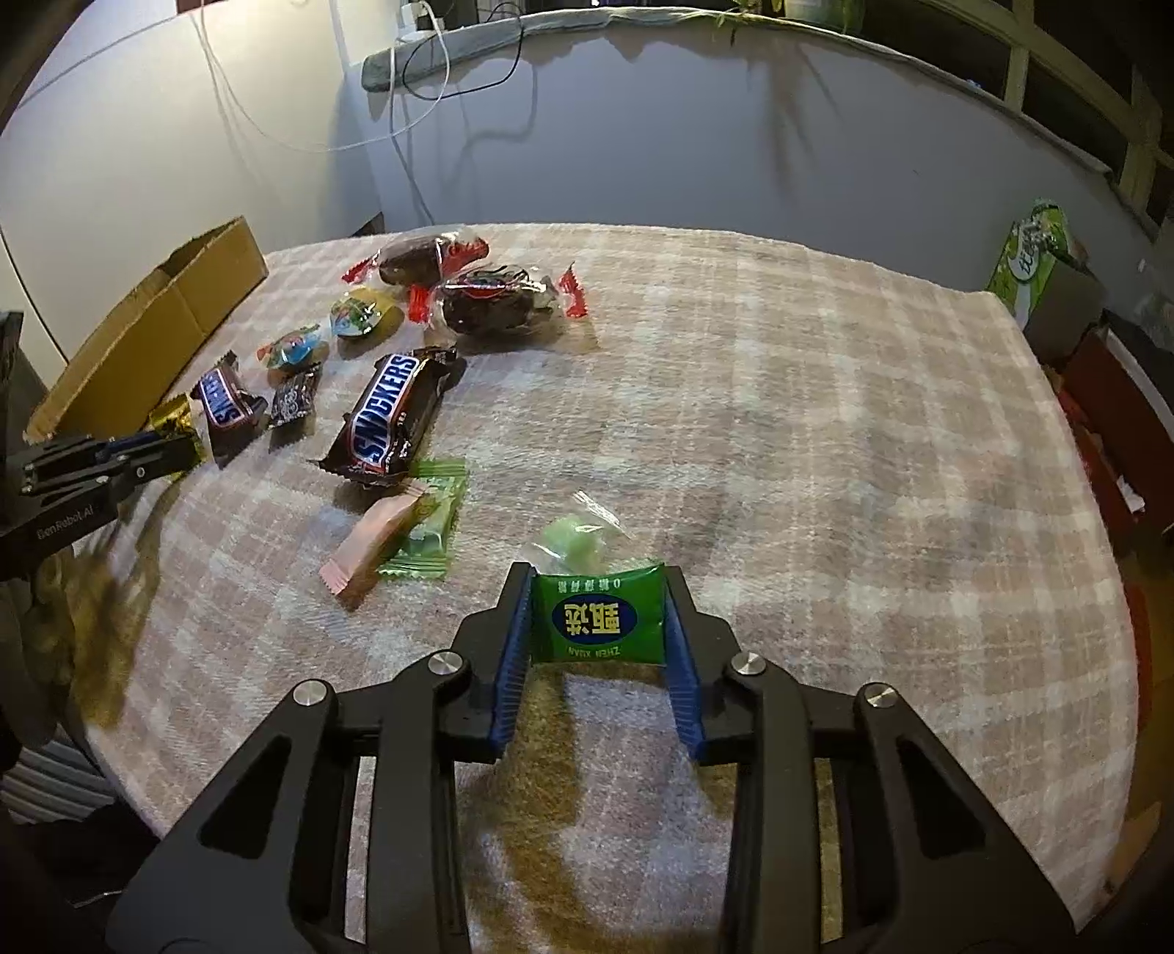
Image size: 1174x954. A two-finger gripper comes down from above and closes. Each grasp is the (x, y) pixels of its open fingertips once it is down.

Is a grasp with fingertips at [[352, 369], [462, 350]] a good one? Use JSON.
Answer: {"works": false, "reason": "off_balance"}

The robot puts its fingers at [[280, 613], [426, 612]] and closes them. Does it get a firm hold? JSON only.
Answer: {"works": false, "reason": "slips"}

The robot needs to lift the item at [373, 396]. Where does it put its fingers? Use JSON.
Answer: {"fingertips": [[315, 465], [442, 448]]}

